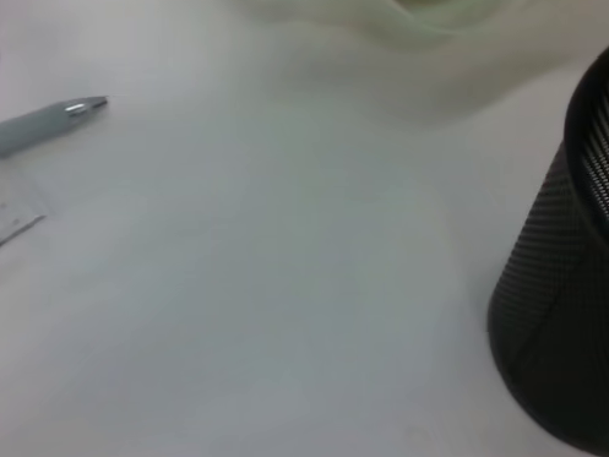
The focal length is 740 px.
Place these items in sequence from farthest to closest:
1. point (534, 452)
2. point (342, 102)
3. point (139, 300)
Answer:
point (342, 102)
point (139, 300)
point (534, 452)

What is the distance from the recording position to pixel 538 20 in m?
0.310

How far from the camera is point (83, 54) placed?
310 millimetres

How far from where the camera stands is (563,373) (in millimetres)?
196

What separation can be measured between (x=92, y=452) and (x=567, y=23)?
243 millimetres

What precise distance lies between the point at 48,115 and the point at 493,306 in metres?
0.178

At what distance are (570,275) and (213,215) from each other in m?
0.138

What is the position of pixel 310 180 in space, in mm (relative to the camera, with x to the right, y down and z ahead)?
(2, -18, 275)

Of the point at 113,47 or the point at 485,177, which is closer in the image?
the point at 485,177

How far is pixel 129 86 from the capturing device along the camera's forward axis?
301 mm

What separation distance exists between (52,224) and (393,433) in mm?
142

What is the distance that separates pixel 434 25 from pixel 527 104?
0.052m

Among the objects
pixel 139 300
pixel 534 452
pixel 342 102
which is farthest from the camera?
pixel 342 102

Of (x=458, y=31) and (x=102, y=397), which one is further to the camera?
(x=458, y=31)

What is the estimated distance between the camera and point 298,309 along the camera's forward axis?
9.83 inches

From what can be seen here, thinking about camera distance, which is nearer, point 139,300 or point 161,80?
point 139,300

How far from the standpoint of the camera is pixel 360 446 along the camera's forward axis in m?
0.226

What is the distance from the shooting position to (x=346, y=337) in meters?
0.244

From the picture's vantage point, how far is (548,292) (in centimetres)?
18.3

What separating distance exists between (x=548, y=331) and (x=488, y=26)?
16.2cm

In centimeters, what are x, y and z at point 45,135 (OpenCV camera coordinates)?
(-10.0, -3.6, 28.5)

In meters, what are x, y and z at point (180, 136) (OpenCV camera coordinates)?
(-0.048, -0.036, 0.288)

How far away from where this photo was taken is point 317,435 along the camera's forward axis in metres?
0.228
